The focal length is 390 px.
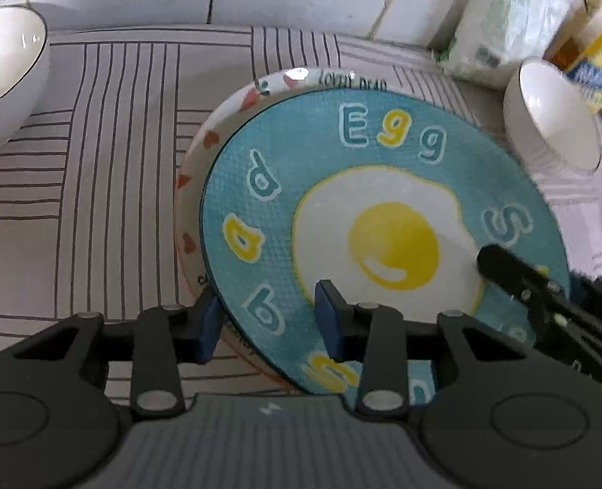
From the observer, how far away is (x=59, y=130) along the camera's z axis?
0.202 meters

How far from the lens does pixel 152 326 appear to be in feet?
0.291

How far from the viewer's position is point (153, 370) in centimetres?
7.1

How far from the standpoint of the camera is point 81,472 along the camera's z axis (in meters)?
0.044

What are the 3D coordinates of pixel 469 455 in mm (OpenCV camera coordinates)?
(27, 34, 51)

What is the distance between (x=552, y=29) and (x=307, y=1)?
0.733 feet

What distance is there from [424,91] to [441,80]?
0.104 ft

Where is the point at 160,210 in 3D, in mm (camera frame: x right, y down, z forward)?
(-79, -18, 209)

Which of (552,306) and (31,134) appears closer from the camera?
(552,306)

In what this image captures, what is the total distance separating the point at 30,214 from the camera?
0.608 ft

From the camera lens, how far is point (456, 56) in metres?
0.303

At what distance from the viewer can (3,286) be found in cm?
17.0

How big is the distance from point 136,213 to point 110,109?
0.075m

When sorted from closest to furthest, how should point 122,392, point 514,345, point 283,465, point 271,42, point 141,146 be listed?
point 283,465, point 514,345, point 122,392, point 141,146, point 271,42

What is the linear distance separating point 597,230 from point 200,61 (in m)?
0.432

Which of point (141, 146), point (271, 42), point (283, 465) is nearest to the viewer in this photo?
point (283, 465)

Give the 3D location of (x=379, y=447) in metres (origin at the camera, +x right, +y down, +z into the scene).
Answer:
(0.013, 0.033, 0.056)

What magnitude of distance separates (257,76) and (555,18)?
10.57 inches

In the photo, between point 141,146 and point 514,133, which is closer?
point 141,146

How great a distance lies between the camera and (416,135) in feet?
0.684

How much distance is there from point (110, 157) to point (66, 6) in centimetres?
13.7

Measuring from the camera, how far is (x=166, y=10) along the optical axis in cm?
24.3

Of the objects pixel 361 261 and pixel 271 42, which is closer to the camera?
pixel 361 261
